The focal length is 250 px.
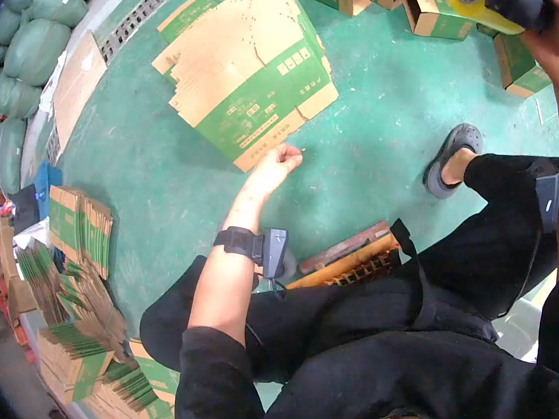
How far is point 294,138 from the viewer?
676 millimetres

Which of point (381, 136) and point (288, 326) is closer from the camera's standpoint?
point (288, 326)

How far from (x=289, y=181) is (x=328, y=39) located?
0.49m

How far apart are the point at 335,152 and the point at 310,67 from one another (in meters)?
0.25

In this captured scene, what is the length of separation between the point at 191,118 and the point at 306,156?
32.8 centimetres

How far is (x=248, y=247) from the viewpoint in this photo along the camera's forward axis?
1.052 feet

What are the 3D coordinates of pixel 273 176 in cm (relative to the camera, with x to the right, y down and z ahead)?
(-1.0, -4.9, 36.6)

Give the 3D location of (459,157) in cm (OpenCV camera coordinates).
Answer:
(42.6, -12.4, 46.3)

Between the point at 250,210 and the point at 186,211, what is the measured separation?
1.726 ft

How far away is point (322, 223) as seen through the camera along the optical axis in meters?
0.68

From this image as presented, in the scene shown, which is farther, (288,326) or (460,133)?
(460,133)

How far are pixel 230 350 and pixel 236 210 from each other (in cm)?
17.8

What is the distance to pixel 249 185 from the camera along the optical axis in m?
0.35

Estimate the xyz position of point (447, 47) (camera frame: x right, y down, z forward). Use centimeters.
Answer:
(55.2, -56.7, 56.2)

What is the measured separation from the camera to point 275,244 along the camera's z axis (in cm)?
33.2

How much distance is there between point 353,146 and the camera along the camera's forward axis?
0.64m

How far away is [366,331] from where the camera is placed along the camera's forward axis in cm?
28.3

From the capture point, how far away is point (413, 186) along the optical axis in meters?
0.61

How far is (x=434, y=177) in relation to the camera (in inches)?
21.11

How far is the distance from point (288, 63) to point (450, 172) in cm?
48.6
